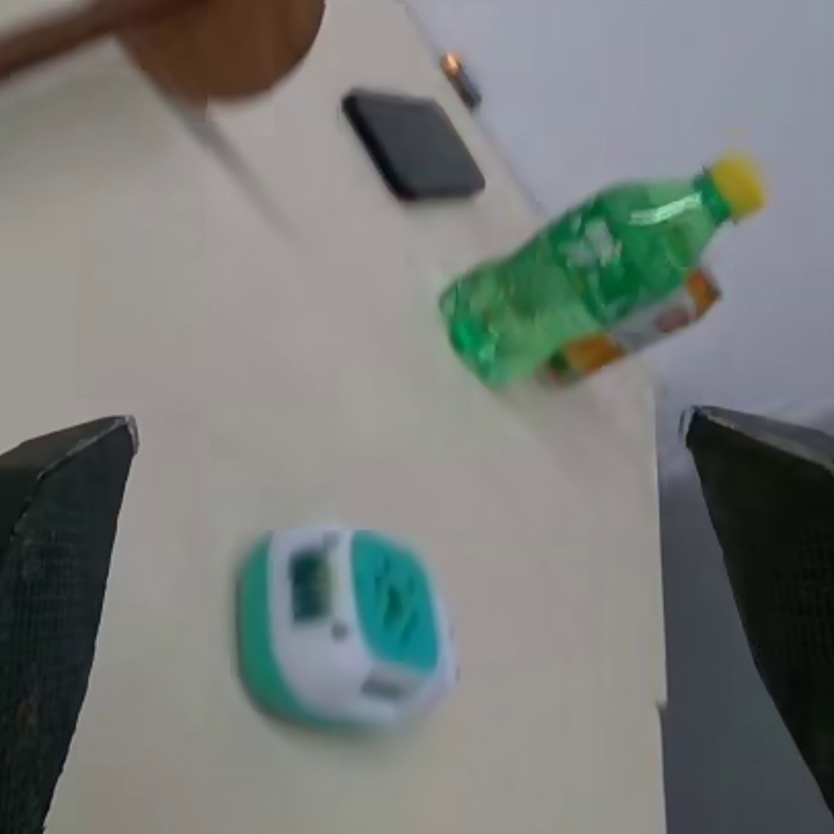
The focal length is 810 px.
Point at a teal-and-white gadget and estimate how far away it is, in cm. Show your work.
Position in the image: (346, 637)
Edges: (348, 528), (348, 726)
Size in pixels = 726 - 528 = 198 px
Actual size ~ 5.2 cm
Depth = focal length * actual size / size in pixels = 810 * 5.2 / 198 = 21.3 cm
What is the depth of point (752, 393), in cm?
76.1
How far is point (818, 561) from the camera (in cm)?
7.4
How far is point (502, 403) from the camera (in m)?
0.448
